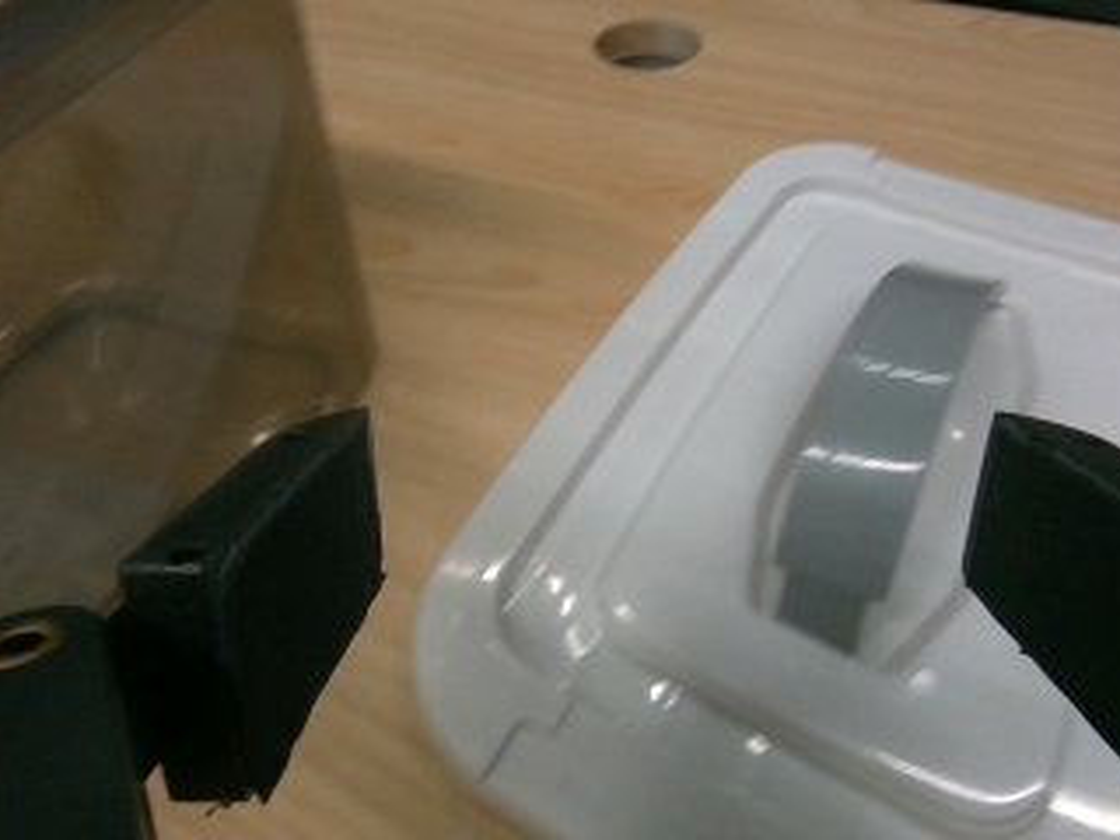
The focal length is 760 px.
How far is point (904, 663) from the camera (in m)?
0.169
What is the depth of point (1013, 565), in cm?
8.2
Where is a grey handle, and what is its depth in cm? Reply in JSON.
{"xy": [887, 435], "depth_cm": 15.7}
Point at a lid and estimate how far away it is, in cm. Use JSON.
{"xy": [698, 579], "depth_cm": 18.4}
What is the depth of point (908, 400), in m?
0.159
